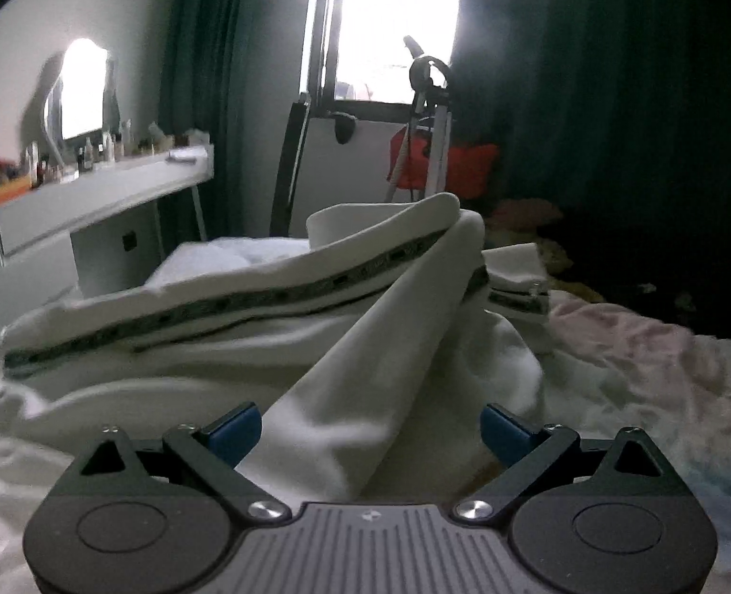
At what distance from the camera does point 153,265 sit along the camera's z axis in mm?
1679

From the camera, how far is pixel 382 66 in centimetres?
143.1

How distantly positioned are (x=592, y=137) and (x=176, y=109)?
194.7 cm

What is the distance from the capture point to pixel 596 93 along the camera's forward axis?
3.450 ft

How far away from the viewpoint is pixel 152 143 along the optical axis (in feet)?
4.306

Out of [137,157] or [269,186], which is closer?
[137,157]

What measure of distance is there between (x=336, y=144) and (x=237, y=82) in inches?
23.97

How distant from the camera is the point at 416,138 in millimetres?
1015

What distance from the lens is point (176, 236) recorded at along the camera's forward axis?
1.671 meters

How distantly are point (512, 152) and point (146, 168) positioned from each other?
144.7 cm

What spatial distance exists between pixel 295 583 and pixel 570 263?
4.032ft

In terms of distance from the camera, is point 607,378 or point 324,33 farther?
point 324,33

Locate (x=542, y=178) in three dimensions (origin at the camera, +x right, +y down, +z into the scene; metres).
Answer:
(0.711, -0.493, 1.267)

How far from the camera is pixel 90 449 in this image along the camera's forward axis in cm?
6.8

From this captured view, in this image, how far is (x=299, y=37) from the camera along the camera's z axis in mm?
1364

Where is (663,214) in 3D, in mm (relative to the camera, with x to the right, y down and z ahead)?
(1296, -398, 1123)

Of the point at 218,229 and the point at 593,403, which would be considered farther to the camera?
the point at 218,229
